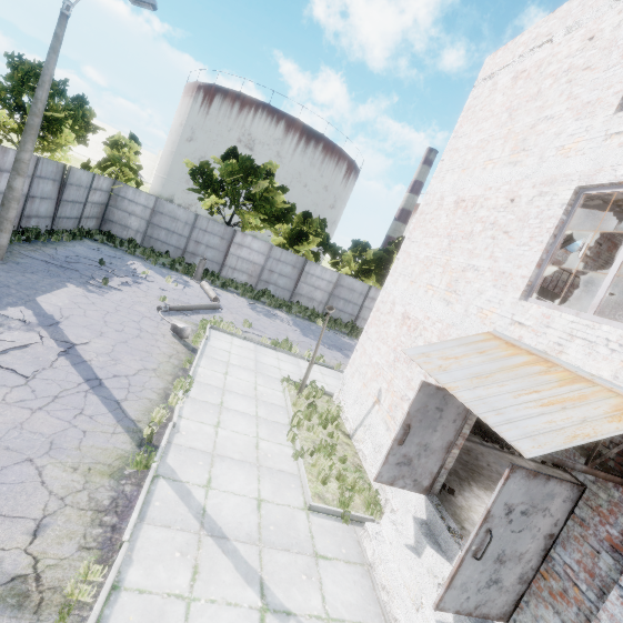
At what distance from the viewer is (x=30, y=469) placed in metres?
5.59

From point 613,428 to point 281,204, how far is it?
87.1ft

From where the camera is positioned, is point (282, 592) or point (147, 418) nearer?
point (282, 592)

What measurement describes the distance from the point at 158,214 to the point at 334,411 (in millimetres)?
20497

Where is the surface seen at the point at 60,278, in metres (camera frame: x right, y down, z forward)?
(-9.53, -1.29, 13.54)

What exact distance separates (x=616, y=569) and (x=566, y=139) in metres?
6.98

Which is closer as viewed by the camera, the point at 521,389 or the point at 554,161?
the point at 521,389

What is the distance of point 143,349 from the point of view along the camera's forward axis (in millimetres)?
10837

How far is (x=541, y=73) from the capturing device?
323 inches

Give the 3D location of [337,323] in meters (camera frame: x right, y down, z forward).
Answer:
(1.88, 0.85, 26.06)

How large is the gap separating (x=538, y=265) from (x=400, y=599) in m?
6.07

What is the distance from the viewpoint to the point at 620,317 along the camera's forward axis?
14094 millimetres

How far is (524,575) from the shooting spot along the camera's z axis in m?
4.75

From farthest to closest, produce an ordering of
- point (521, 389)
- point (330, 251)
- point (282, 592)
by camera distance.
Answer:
point (330, 251) > point (282, 592) > point (521, 389)

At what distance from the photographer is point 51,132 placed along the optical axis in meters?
19.9

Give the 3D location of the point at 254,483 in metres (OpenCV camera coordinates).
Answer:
(-1.14, 3.46, 7.30)

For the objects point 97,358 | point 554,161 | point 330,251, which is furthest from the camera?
point 330,251

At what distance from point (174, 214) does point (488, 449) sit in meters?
23.7

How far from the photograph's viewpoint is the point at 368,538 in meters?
6.88

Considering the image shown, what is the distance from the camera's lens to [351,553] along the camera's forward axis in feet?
21.7

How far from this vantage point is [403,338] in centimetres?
995

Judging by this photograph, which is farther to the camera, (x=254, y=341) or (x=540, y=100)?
(x=254, y=341)

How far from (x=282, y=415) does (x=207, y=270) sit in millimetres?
18590
